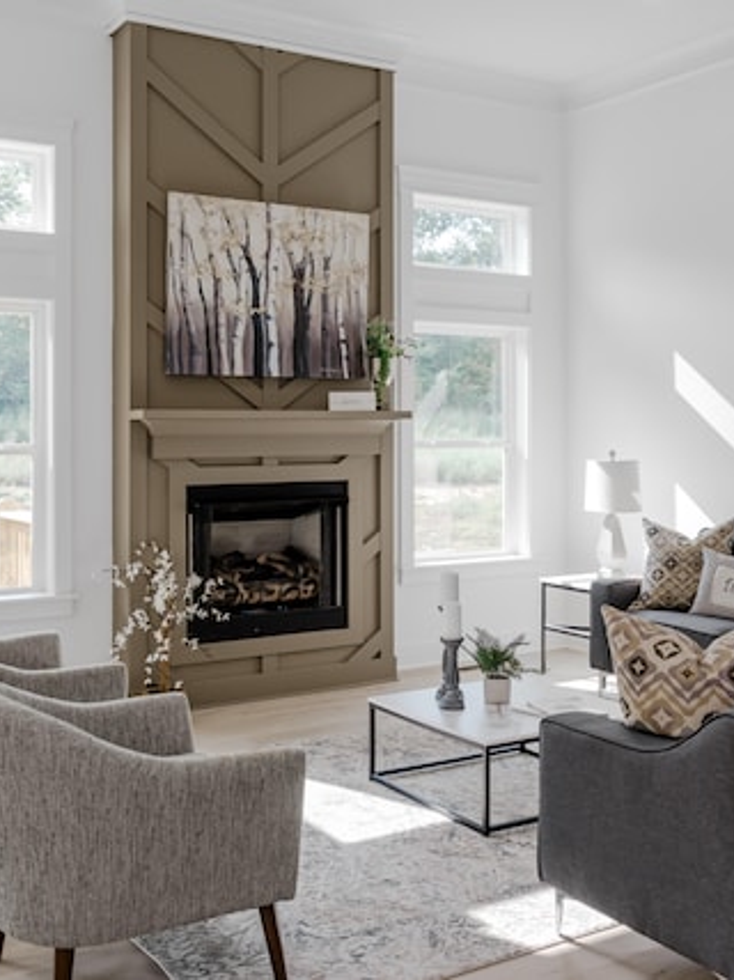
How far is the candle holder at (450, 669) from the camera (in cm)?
456.6
